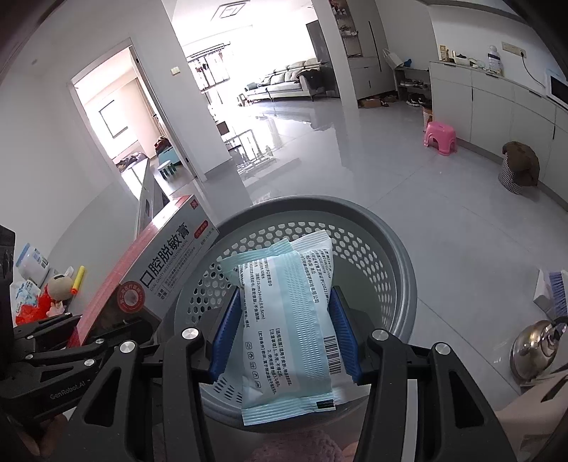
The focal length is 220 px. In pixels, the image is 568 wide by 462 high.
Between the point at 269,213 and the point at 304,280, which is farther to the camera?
the point at 269,213

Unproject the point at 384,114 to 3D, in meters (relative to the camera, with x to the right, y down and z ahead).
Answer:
(1.326, -1.713, 2.331)

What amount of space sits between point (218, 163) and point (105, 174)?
1312 millimetres

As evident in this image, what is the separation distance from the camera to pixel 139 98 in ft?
12.054

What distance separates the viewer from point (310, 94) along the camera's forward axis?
349.7 centimetres

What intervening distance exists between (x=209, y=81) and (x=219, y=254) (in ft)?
21.999

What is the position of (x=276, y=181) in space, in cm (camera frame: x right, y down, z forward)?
(-6.9, -51.0, 178.4)

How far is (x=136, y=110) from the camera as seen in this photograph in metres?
3.806

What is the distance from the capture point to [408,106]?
2.418 m

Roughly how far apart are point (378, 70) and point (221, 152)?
284.4 cm

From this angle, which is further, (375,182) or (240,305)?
(375,182)

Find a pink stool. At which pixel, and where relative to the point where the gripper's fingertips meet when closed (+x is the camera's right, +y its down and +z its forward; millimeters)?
(440, 137), offset (1331, -937, 1224)

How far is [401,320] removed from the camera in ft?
0.439

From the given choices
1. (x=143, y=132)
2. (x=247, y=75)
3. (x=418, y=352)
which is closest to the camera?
(x=418, y=352)

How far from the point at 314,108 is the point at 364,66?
1173 millimetres

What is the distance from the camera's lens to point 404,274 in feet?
0.515

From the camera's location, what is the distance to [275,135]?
2668mm

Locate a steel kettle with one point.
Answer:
[536, 348]

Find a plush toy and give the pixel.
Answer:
[59,284]

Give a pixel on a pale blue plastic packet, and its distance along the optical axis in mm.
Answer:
[288, 320], 106 mm

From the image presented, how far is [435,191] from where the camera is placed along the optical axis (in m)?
1.169
